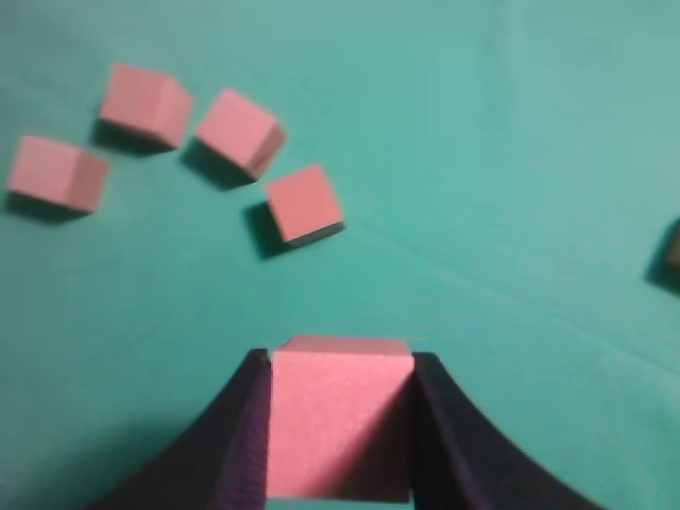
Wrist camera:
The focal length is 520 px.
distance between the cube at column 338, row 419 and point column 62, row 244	23.5 centimeters
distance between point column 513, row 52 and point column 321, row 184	13.1 centimeters
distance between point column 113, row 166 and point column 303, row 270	12.1 centimeters
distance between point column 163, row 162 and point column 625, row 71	25.3 centimeters
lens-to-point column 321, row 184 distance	25.3 centimeters
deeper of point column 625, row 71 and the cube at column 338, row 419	point column 625, row 71
